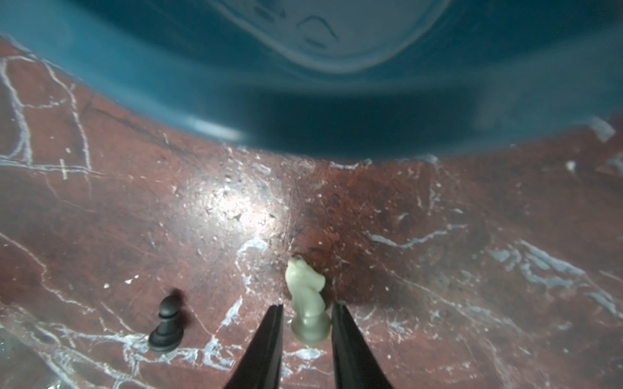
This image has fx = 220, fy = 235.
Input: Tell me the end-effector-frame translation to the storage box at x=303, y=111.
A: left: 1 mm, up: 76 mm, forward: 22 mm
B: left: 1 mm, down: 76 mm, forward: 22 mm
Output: A
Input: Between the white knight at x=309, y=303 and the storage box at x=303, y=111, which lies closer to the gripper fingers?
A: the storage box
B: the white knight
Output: B
